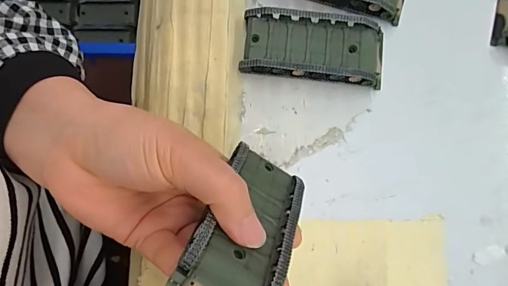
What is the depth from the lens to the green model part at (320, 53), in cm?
26.3
